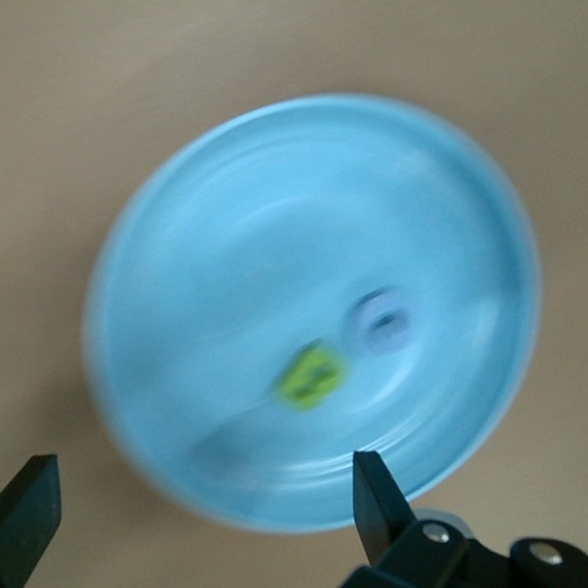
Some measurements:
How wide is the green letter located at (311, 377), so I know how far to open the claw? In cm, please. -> Approximately 3.2 cm
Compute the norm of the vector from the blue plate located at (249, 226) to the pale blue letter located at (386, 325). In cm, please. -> Approximately 8.3 cm
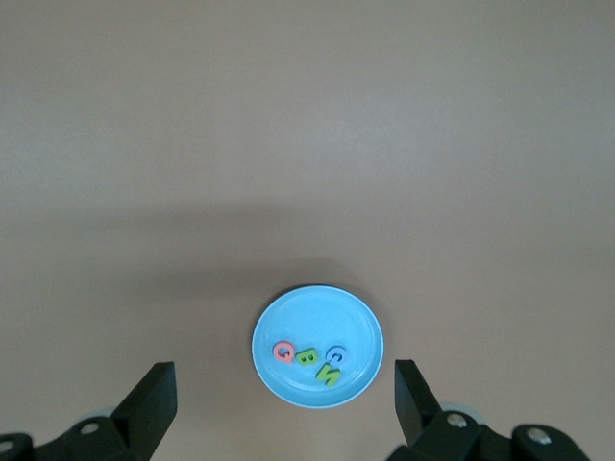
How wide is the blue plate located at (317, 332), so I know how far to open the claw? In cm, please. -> Approximately 19.9 cm
